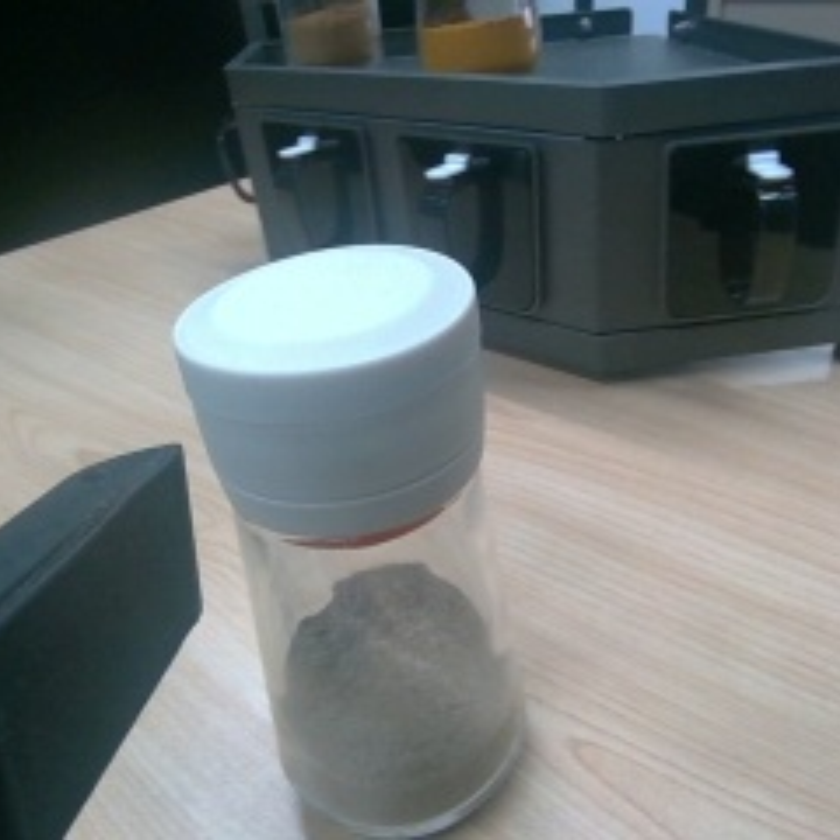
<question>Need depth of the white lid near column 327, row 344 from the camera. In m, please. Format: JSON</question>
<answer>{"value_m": 0.136}</answer>
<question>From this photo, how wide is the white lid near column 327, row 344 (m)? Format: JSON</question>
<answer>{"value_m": 0.054}</answer>
